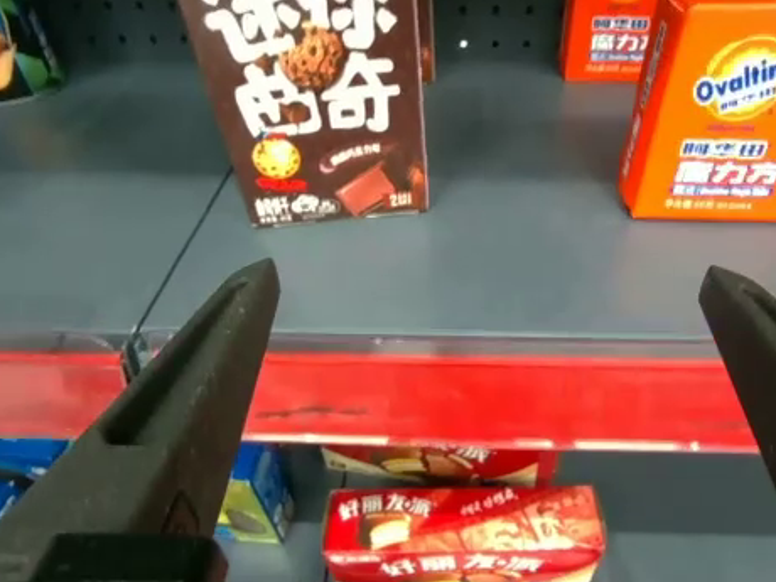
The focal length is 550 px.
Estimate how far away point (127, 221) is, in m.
0.286
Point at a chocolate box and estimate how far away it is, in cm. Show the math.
Position in the image: (323, 103)
Opposite edges: (214, 110), (422, 101)
Span in pixels = sqrt((422 - 214)^2 + (110 - 101)^2) = 208 px
True span: about 8.9 cm
Depth = focal length * true span / span in pixels = 550 * 8.9 / 208 = 23.5 cm
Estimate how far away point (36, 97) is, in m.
0.392
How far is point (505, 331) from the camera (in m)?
0.235
